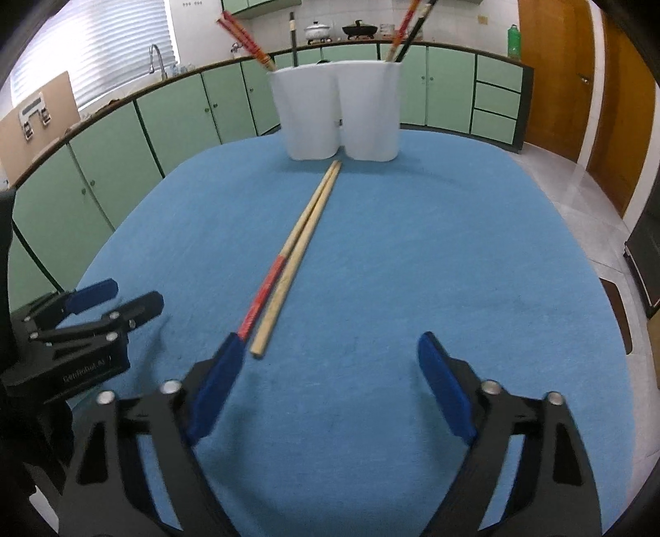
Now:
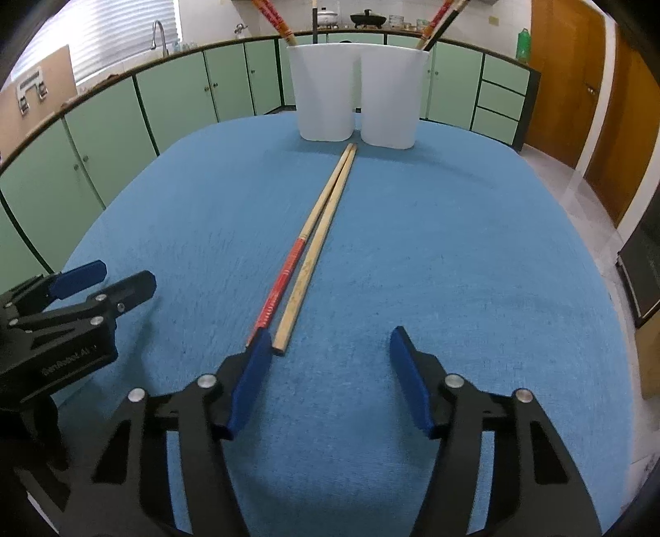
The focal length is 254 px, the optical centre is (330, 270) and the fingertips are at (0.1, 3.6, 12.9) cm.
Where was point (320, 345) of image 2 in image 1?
[294, 349]
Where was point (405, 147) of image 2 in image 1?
[388, 159]
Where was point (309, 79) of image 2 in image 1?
[290, 102]
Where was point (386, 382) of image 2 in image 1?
[353, 383]
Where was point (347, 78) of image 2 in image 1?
[326, 97]
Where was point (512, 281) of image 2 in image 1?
[491, 284]
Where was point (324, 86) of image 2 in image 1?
[305, 107]
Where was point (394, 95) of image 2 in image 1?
[371, 109]
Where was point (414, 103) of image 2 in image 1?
[393, 115]
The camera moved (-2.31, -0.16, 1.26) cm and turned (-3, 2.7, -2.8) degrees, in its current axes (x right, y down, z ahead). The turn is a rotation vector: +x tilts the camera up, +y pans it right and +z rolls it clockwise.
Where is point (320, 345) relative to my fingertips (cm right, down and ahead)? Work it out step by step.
Match in image 1: (294, 349)
Lens distortion: small
Corrected for the turn = (294, 349) rotated by (3, -2.7, 2.8) degrees = (279, 333)
Disparity in x = 279 - 320 = -41 px
Pixels from centre = 279 - 330 = -51 px
Depth = (focal length * move right - pixels from centre * move ahead) / disparity = (254 * (-2.31) - (-51) * 1.26) / (-41) = (-586.74 - (-64.26)) / (-41) = -522.48 / (-41) = 12.7 cm
Right of the camera = (x - centre x) * depth / focal length = (320 - 330) * 12.7 / 254 = -0.5 cm
Down from the camera = (y - centre y) * depth / focal length = (345 - 270) * 12.7 / 254 = 3.8 cm
Offset = (right, down, depth) - fingertips = (-0.5, 3.8, 12.7) - (0.1, 3.6, 12.9) = (-0.6, 0.2, -0.2) cm
Between the fingers? yes
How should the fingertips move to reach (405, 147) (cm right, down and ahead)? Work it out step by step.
Match in image 1: (388, 159)
Lens distortion: too large to triangulate
Depth by eye ≈ 25.8 cm
Right of the camera ≈ 8.6 cm
Down from the camera ≈ -14.1 cm
Offset = (right, down, depth) - fingertips = (8.6, -14.1, 25.8) - (0.1, 3.6, 12.9) = (8.5, -17.7, 12.9) cm
Between the fingers? no
